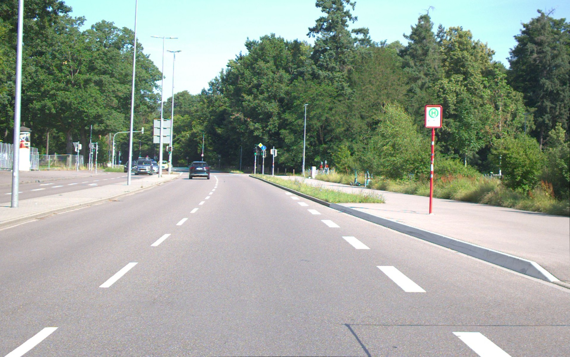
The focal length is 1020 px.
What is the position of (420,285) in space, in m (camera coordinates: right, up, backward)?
(1.78, -1.41, -13.15)

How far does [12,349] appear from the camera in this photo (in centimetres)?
826

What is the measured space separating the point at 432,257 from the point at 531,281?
128 inches

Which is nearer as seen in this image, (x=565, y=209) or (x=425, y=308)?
(x=425, y=308)

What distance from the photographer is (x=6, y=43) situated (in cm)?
5800

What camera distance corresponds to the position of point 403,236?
71.2ft

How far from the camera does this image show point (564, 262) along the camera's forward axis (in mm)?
14907

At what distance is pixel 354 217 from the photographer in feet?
94.5

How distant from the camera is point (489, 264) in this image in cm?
1596

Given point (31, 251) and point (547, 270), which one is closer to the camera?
point (547, 270)

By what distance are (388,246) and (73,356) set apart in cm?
1160

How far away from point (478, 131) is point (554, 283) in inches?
1890

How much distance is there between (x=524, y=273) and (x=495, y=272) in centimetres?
42

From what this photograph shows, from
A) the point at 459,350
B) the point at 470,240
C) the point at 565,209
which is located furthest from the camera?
the point at 565,209

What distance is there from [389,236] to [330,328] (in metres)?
12.2

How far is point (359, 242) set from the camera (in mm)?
19942

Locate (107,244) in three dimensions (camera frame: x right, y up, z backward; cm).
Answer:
(-317, -126, -1842)

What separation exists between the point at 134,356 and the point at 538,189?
34.3 m

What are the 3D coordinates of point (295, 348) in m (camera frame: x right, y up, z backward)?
(0.10, -1.44, -8.54)

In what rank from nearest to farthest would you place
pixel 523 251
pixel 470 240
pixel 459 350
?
pixel 459 350 → pixel 523 251 → pixel 470 240

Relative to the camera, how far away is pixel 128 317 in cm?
1012

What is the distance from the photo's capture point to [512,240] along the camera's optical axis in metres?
19.2

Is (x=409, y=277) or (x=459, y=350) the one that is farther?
(x=409, y=277)
